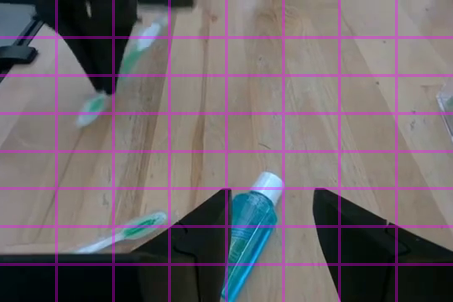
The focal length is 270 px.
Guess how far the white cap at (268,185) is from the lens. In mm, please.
201 millimetres

